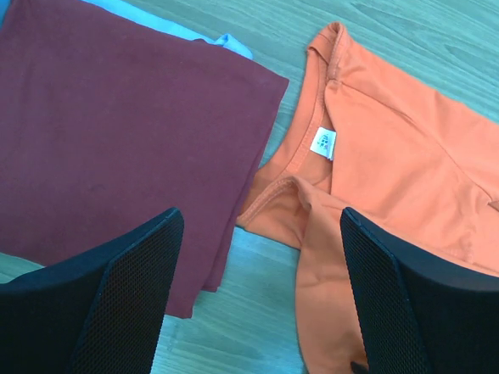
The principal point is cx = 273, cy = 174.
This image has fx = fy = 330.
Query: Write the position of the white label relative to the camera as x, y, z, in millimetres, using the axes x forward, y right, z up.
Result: (328, 49, 31)
